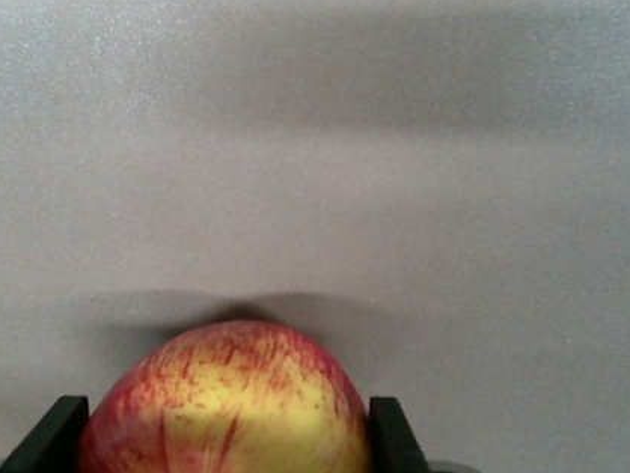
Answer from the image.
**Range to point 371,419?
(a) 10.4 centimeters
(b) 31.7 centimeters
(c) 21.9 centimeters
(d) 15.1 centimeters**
d

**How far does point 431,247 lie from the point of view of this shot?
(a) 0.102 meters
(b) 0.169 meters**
b

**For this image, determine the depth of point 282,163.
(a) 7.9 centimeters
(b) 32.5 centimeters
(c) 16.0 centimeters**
c

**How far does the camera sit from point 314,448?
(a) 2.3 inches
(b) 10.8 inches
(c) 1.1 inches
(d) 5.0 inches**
d

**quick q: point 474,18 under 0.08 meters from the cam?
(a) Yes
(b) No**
b

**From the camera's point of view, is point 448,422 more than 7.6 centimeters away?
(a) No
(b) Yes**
b

